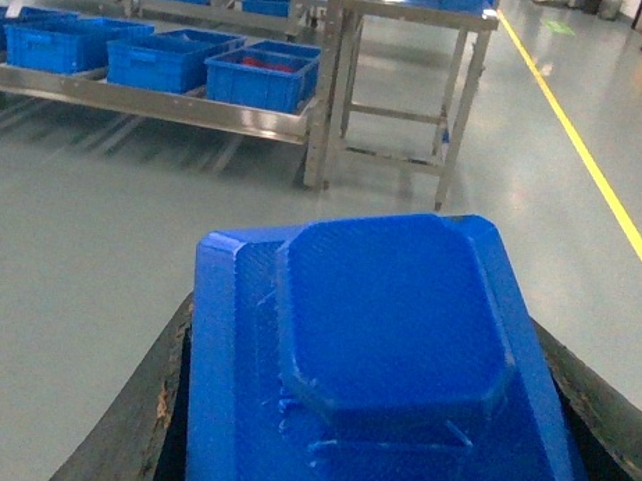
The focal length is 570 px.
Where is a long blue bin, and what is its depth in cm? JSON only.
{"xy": [368, 366], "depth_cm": 6.3}
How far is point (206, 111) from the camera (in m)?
2.114
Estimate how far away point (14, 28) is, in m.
2.209
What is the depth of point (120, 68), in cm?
217.5
